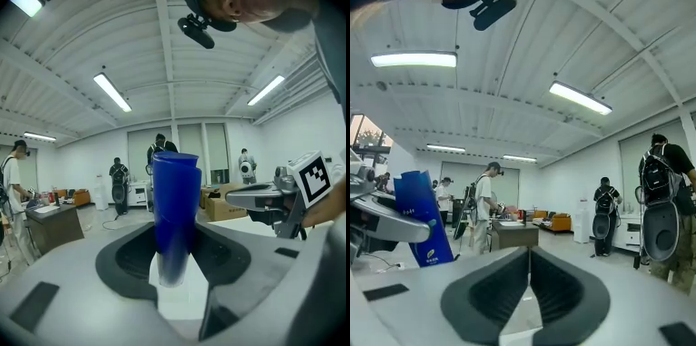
- depth from camera for point (553, 113)
- roughly 2.77 meters
- Distance from camera to point (579, 209) minus distance to point (466, 101): what is it?
- roughly 1.31 meters
- Checking: how far is point (588, 62) from point (579, 209)?
- roughly 3.36 meters
- How far away does point (467, 178) sit from the point where this was shot?
- roughly 5.16 meters
- Could you estimate how far point (517, 187) is from the camera?
- roughly 5.37 meters
- Check if point (588, 62) is closer to camera than point (612, 169).
- yep
